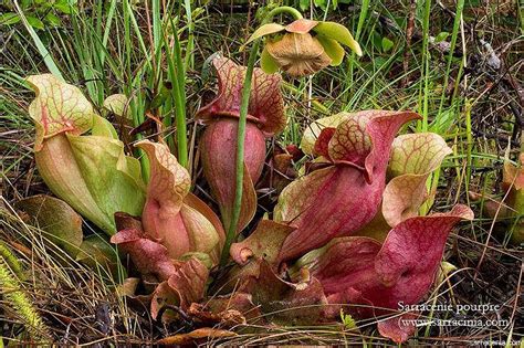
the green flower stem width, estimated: 0.5cm.
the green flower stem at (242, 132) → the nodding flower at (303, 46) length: 10.2cm.
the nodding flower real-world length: 7.4cm.
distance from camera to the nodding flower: 75.3cm.
